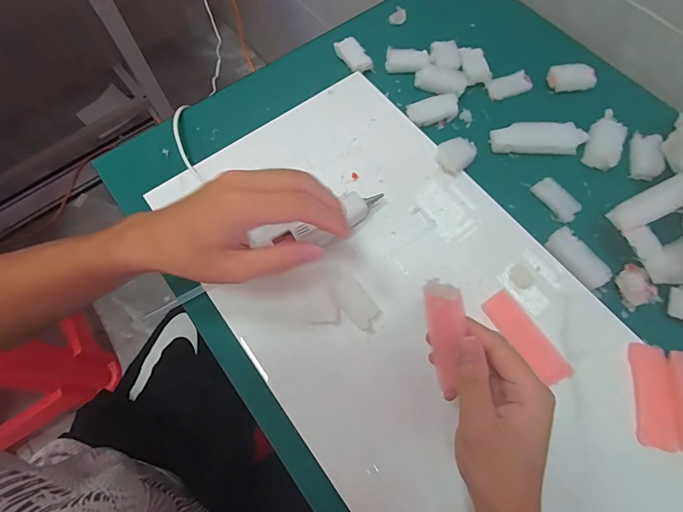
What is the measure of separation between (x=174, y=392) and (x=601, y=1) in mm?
742

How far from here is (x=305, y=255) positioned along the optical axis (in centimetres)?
28.1

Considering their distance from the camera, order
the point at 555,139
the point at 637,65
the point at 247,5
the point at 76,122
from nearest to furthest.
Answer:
the point at 555,139, the point at 637,65, the point at 247,5, the point at 76,122

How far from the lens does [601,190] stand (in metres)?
0.445

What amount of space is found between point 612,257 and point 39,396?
3.758ft

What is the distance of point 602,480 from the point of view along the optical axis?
336mm

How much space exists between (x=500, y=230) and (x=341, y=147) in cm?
19.8

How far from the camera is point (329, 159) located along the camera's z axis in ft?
1.484

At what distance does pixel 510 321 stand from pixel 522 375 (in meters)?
0.115

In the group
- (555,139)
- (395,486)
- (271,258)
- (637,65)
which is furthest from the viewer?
(637,65)

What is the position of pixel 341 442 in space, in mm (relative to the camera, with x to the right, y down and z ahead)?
(0, 164, 348)

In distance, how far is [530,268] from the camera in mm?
394

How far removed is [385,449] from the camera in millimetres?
344

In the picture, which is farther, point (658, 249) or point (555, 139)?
point (555, 139)

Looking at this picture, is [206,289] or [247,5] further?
[247,5]

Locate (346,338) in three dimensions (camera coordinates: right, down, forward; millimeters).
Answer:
(5, 78, 375)

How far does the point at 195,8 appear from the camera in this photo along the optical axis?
1.461m

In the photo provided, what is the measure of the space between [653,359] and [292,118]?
17.42 inches

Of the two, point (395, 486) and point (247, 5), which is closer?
point (395, 486)

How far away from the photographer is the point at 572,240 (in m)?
0.398

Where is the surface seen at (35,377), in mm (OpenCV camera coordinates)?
(-700, 279, 907)

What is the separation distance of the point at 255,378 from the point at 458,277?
21.8 centimetres

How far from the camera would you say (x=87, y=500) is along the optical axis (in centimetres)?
26.1
